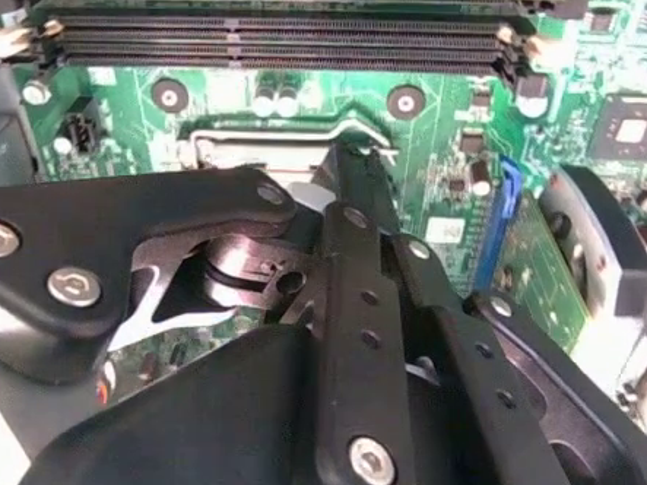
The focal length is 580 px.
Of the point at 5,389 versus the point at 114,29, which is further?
the point at 114,29

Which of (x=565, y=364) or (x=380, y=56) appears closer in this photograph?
(x=565, y=364)

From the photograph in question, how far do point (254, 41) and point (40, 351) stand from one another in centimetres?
12.1

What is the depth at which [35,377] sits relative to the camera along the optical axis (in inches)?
2.76

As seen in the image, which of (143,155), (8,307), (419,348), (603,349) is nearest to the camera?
(8,307)

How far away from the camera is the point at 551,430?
0.346ft

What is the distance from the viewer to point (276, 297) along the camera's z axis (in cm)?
11.4

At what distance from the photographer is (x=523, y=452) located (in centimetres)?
7.7

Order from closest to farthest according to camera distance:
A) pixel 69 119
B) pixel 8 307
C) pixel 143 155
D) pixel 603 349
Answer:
pixel 8 307, pixel 603 349, pixel 69 119, pixel 143 155

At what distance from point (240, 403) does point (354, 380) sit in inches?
0.58

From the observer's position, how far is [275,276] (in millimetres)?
114

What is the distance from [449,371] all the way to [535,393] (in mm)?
25

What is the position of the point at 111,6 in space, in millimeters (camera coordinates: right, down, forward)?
(-62, -69, 162)

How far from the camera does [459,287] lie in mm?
234

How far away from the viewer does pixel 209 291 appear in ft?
0.367

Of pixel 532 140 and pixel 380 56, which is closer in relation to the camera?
pixel 380 56

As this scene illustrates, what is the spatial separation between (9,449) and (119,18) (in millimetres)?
131

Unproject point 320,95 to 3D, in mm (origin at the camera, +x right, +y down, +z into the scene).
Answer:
(-1, -47, 181)

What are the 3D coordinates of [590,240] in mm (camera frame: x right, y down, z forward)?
(67, -1, 147)

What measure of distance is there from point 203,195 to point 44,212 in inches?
1.18

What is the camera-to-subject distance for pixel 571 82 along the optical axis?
17.5 centimetres

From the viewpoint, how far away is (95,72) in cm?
17.8

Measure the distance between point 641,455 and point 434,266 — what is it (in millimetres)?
50
